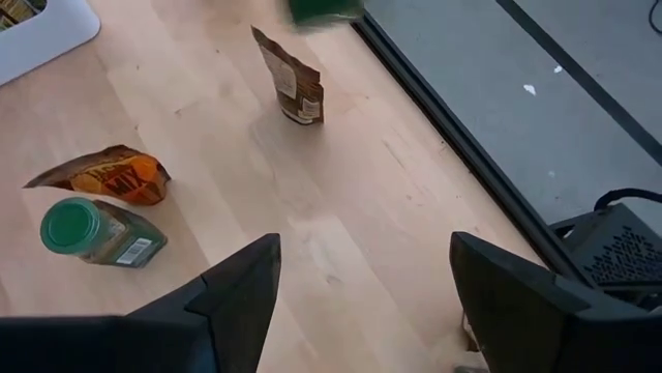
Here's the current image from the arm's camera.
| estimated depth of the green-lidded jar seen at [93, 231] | 0.26 metres |
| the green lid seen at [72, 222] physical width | 0.04 metres |
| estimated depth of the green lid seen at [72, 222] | 0.26 metres |
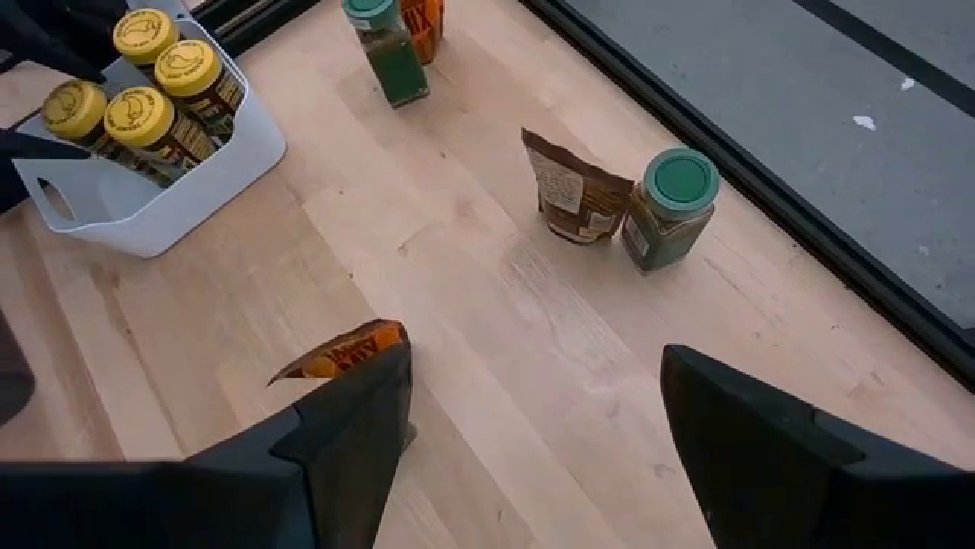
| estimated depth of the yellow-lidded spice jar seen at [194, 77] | 0.38 metres |
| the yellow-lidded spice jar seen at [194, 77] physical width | 0.04 metres |
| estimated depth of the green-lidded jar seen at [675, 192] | 0.30 metres |
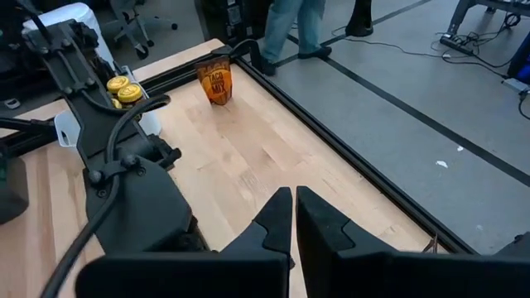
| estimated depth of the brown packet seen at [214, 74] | 0.62 metres |
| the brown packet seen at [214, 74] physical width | 0.07 metres |
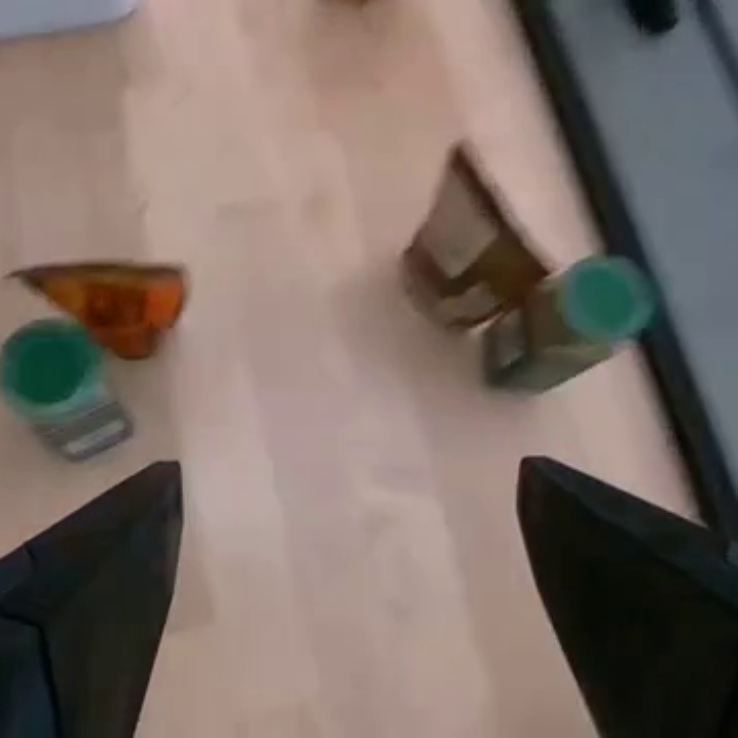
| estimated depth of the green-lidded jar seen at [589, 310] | 0.32 metres |
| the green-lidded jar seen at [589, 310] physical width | 0.05 metres |
